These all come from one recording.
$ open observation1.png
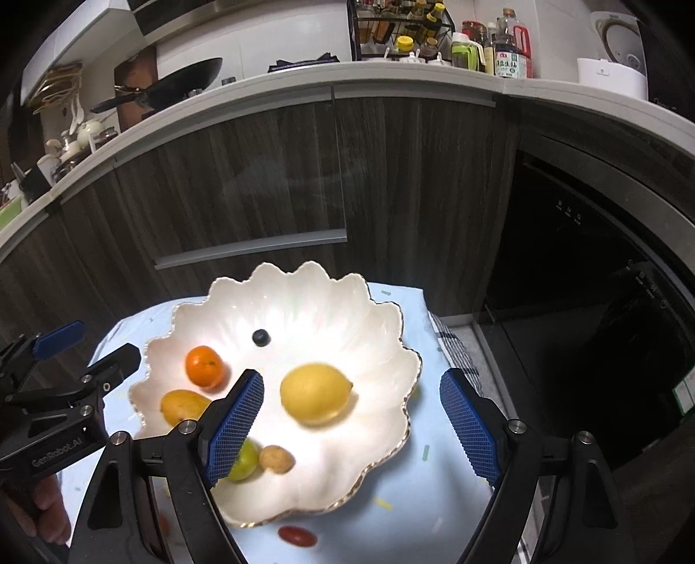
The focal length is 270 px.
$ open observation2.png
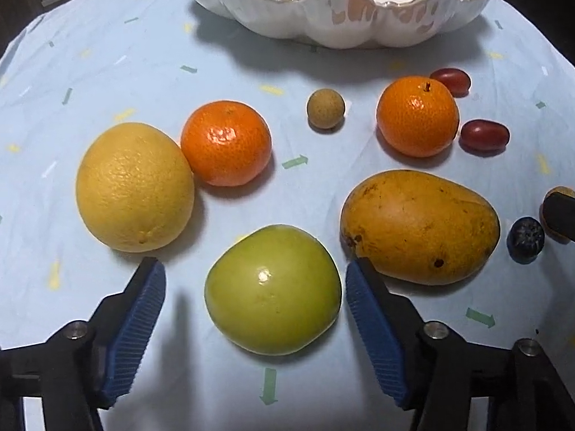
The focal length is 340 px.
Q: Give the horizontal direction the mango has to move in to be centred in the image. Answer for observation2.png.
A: left
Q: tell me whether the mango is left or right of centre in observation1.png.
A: left
